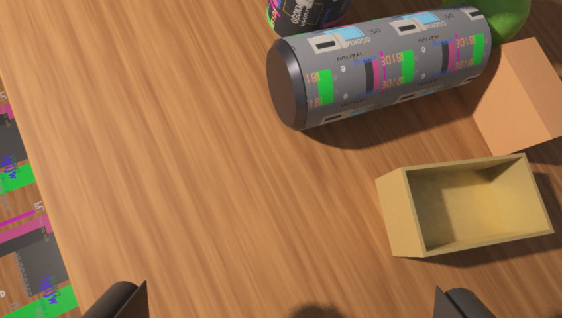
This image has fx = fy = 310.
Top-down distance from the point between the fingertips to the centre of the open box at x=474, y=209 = 0.126m
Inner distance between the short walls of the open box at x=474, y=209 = 0.081m
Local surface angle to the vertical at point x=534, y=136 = 0°
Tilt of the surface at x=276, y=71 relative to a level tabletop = 90°
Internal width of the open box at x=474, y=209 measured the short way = 0.044m
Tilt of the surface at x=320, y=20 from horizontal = 90°
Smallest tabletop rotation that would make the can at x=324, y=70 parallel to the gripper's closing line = 21°
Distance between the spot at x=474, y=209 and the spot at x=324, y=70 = 0.141m
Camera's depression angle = 71°
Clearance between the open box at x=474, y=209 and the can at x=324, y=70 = 0.039m
